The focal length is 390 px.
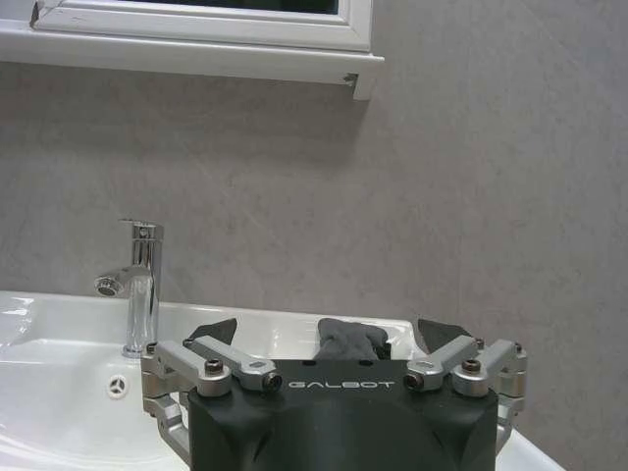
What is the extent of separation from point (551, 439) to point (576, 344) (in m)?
0.159

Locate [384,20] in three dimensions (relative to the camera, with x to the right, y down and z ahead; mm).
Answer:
(134, -373, 649)

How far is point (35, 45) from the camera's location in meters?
0.554

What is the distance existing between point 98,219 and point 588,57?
0.871m

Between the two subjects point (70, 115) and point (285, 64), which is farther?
point (70, 115)

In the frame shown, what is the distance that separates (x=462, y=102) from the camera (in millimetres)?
643

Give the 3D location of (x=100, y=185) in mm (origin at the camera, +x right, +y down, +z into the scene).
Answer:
(-346, -88, 644)

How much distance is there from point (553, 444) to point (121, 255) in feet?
2.550

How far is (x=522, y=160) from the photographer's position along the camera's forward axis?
63.8cm

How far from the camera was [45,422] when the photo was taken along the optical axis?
1.593 feet

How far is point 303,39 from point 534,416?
27.24 inches

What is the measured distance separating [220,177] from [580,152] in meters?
0.606

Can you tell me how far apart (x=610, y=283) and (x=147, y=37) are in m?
0.819

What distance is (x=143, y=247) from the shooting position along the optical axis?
0.542 meters

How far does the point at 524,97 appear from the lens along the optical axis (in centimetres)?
64.1

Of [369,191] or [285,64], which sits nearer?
[285,64]

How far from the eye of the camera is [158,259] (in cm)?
55.7

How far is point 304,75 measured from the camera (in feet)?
1.988

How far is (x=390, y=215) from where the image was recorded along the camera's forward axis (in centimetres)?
63.9

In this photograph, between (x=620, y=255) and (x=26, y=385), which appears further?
(x=620, y=255)

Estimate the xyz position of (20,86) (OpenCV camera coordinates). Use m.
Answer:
(-0.492, -0.261, 0.657)
